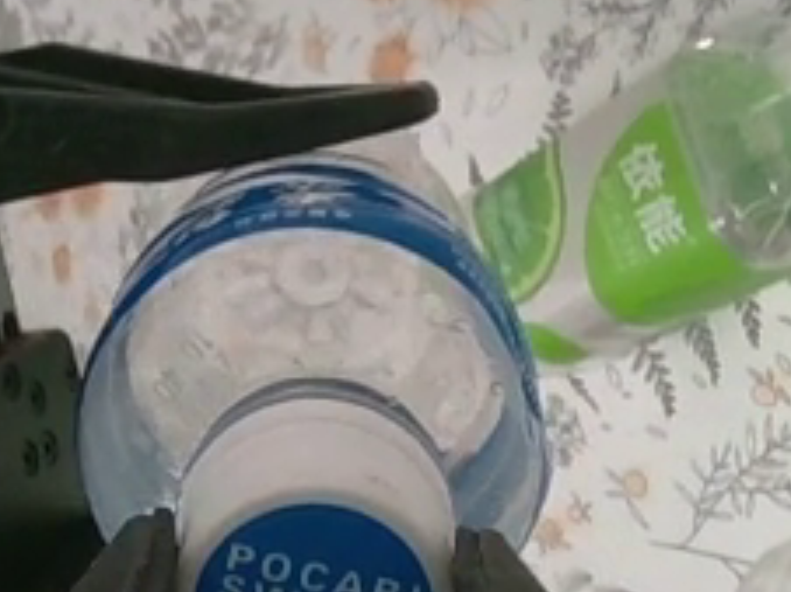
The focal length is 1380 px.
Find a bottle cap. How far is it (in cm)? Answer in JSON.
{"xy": [316, 502], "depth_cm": 13.3}
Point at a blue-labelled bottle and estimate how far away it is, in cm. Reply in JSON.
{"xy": [309, 369], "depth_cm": 16.5}
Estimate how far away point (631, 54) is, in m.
0.404
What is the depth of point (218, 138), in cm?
21.3
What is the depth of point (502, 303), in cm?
17.9
